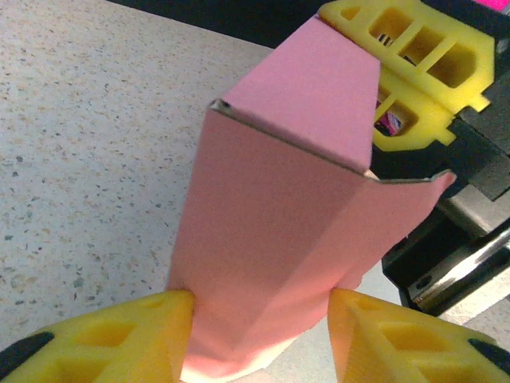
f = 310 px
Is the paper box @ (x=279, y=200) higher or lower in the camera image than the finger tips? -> The paper box @ (x=279, y=200) is higher in the camera image.
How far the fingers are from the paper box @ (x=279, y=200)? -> Around 1.9 in to the paper box @ (x=279, y=200).
